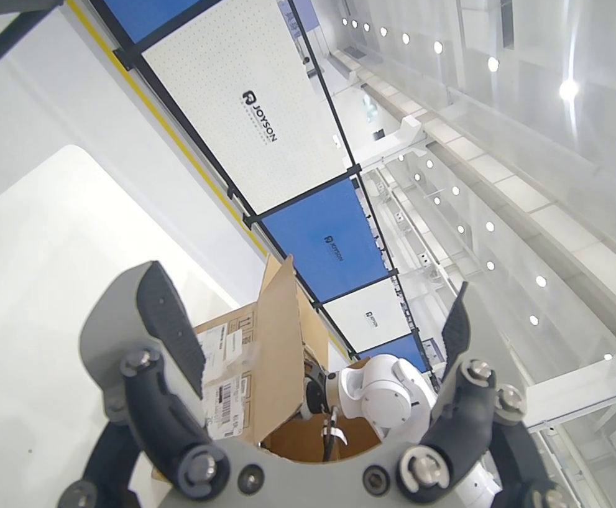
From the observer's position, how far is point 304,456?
58.1 cm

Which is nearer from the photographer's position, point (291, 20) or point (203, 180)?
point (291, 20)

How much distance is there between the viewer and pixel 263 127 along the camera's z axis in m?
2.44

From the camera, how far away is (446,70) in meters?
6.04

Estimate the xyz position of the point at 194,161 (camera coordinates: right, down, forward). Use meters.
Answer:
(-0.911, -0.741, 2.421)

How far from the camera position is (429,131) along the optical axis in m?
6.72

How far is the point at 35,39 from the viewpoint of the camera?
4.392 feet

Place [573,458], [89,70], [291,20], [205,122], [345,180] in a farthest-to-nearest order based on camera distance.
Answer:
1. [573,458]
2. [345,180]
3. [205,122]
4. [291,20]
5. [89,70]

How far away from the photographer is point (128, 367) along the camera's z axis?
0.07m

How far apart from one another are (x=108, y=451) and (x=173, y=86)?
8.602ft

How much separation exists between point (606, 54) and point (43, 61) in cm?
524.4

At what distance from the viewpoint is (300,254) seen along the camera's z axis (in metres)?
3.32

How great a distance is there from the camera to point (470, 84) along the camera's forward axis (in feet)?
18.57

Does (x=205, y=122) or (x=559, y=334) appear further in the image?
(x=559, y=334)

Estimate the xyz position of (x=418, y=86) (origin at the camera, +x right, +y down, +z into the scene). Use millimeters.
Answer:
(2583, -3942, 7055)

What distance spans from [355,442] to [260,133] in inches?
93.83

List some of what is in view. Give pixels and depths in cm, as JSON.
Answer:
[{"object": "box", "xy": [276, 351], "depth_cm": 37.5}]

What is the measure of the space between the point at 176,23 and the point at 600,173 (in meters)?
5.37
